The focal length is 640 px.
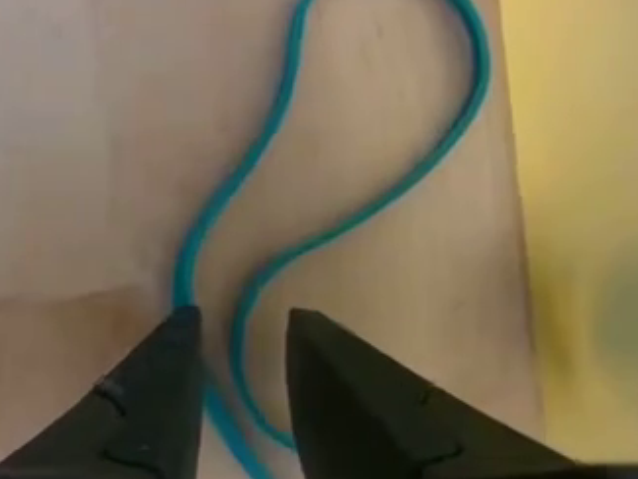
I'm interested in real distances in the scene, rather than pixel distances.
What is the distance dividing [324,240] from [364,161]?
1.5 centimetres

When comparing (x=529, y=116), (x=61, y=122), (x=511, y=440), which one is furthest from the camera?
(x=529, y=116)

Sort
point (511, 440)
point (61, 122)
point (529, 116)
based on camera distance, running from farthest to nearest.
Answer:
1. point (529, 116)
2. point (61, 122)
3. point (511, 440)

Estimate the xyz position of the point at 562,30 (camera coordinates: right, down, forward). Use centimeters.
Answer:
(4.1, -3.6, 12.0)

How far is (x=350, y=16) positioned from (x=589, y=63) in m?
0.04

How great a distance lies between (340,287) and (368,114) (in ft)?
0.10

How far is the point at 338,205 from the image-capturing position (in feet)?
0.36

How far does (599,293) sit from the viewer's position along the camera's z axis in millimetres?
125

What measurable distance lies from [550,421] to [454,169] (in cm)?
4.8

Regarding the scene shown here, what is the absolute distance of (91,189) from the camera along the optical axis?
0.326 feet

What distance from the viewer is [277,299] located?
4.29 inches

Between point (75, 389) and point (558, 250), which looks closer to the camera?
point (75, 389)

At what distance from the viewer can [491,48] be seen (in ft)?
0.38

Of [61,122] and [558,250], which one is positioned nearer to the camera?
[61,122]

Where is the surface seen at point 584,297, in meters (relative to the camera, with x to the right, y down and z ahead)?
(0.046, 0.010, 0.124)

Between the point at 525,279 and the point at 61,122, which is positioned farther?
the point at 525,279

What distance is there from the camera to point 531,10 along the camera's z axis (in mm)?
118

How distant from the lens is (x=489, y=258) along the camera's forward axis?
0.12 metres

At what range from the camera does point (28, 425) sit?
98mm

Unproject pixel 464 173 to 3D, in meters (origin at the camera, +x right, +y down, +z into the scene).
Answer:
(0.024, -0.011, 0.117)

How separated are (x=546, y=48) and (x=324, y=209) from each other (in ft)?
0.16

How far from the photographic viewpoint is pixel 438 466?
63 millimetres

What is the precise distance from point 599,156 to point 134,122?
0.267 ft
